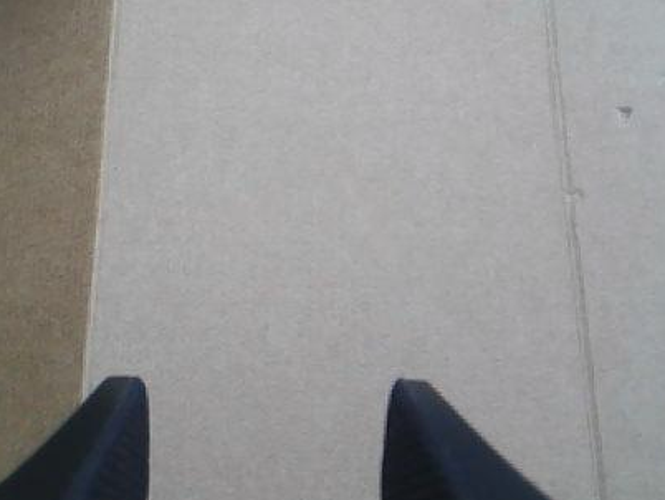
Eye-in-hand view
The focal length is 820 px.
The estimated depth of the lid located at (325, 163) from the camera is 35.0 centimeters.
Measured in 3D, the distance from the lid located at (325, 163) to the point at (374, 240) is 4.1 centimeters.
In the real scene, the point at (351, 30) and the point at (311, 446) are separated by 18.0 centimeters, point to point.
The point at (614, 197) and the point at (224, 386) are 17.1 centimeters apart.
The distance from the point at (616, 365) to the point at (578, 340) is 1.5 centimeters.
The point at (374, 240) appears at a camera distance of 33.9 centimeters.
